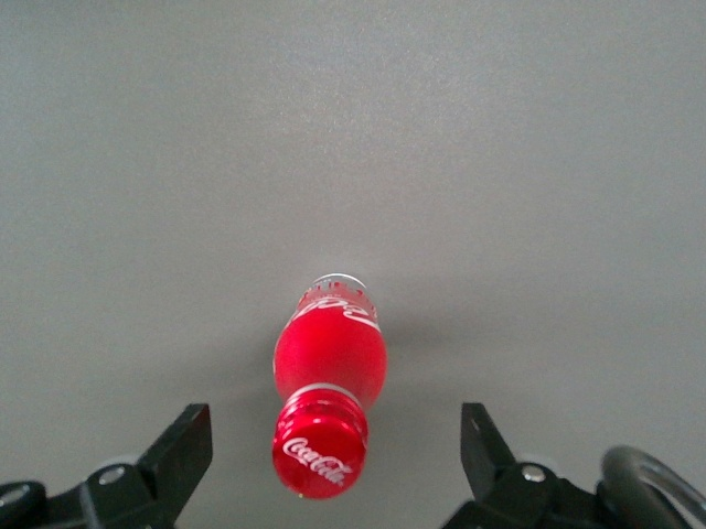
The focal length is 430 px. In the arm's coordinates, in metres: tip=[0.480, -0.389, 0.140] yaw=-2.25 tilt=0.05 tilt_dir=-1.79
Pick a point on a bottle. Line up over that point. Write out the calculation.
Bottle: at (329, 364)
Where the gripper would land: (331, 410)
Error right in the picture ≈ 0.000 m
Error up in the picture ≈ 0.018 m
Picture right, in the arm's axes = (cos(yaw), sin(yaw)) = (cos(-2.25), sin(-2.25)) = (-0.628, -0.778)
Picture up, in the arm's axes = (-sin(yaw), cos(yaw)) = (0.778, -0.628)
Move = error right × picture right + error up × picture up = 0.000 × (-0.628, -0.778) + 0.018 × (0.778, -0.628) = (0.014, -0.011) m
Target = tip + move = (0.480, -0.389) + (0.014, -0.011) = (0.494, -0.400) m
Length of the move = √(0.014² + (-0.011)²) = 0.018 m
Lined up to begin with (within 0.02 m)? 0.018 < 0.02, so yes
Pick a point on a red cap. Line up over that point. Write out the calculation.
Red cap: at (320, 445)
Where the gripper would land: (331, 410)
Error right in the picture ≈ -0.002 m
Error up in the picture ≈ 0.010 m (measured in the arm's xy plane; from this camera angle, the point appears below the landing spot)
Picture right, in the arm's axes = (cos(yaw), sin(yaw)) = (cos(-2.25), sin(-2.25)) = (-0.628, -0.778)
Picture up, in the arm's axes = (-sin(yaw), cos(yaw)) = (0.778, -0.628)
Move = error right × picture right + error up × picture up = -0.002 × (-0.628, -0.778) + 0.010 × (0.778, -0.628) = (0.009, -0.005) m
Target = tip + move = (0.480, -0.389) + (0.009, -0.005) = (0.489, -0.394) m
Length of the move = √(0.009² + (-0.005)²) = 0.010 m
Lined up to begin with (within 0.02 m)? 0.010 < 0.02, so yes
